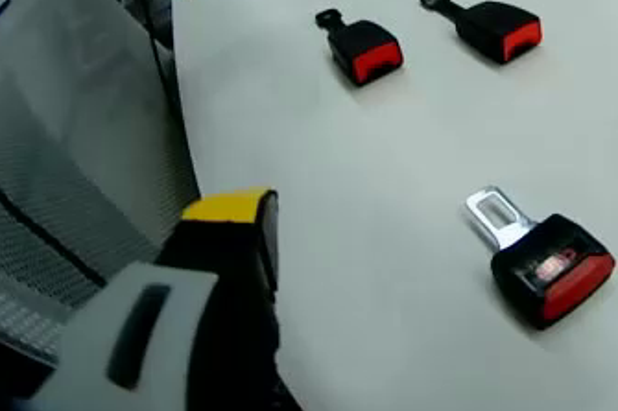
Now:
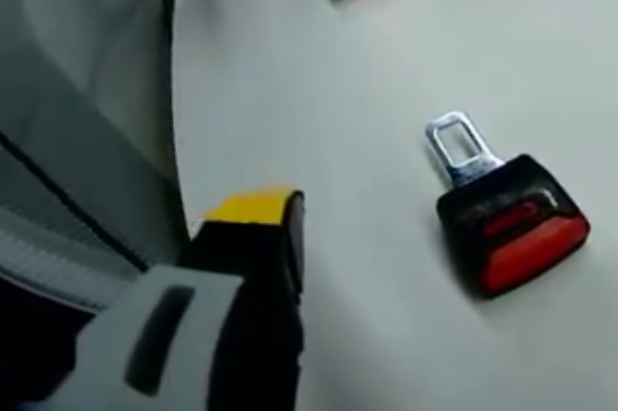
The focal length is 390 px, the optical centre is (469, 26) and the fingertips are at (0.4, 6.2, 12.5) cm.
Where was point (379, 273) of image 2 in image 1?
[444, 324]
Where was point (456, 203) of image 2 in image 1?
[508, 258]
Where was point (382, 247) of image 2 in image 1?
[444, 303]
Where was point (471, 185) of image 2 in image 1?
[516, 243]
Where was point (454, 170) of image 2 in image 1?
[497, 235]
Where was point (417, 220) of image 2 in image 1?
[471, 278]
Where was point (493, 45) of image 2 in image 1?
[505, 126]
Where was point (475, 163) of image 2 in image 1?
[514, 227]
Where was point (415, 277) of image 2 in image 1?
[476, 323]
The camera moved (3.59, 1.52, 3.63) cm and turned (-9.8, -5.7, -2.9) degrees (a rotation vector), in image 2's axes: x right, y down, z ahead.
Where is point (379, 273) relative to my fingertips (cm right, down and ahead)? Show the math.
Same point in image 1: (444, 324)
Lens distortion: large, but it has little effect on this depth
Corrected for the turn = (444, 324) rotated by (9.8, 5.7, 2.9) degrees = (472, 229)
Disparity in x = 472 - 379 = 93 px
Pixels from centre = 472 - 469 = 3 px
Depth = (focal length * move right - pixels from centre * move ahead) / disparity = (390 * 3.59 - 3 * 3.63) / 93 = (1400.1 - 10.89) / 93 = 1389.21 / 93 = 14.9 cm
Right of the camera ≈ -4.1 cm
Down from the camera ≈ 11.3 cm
From the fingertips = (right, down, depth) - fingertips = (-4.1, 11.3, 14.9) - (0.4, 6.2, 12.5) = (-4.5, 5.1, 2.4) cm
Would the fingertips close on that exact spot? no
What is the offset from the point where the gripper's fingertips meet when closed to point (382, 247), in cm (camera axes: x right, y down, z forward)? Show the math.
Same point in image 1: (444, 303)
Lens distortion: large, but it has little effect on this depth
Corrected for the turn = (444, 303) rotated by (9.8, 5.7, 2.9) degrees = (472, 212)
Disparity in x = 472 - 382 = 90 px
Pixels from centre = 472 - 469 = 3 px
Depth = (focal length * move right - pixels from centre * move ahead) / disparity = (390 * 3.59 - 3 * 3.63) / 90 = (1400.1 - 10.89) / 90 = 1389.21 / 90 = 15.4 cm
Right of the camera ≈ -3.9 cm
Down from the camera ≈ 10.1 cm
From the fingertips = (right, down, depth) - fingertips = (-3.9, 10.1, 15.4) - (0.4, 6.2, 12.5) = (-4.3, 3.9, 2.9) cm
Would the fingertips close on that exact spot? no
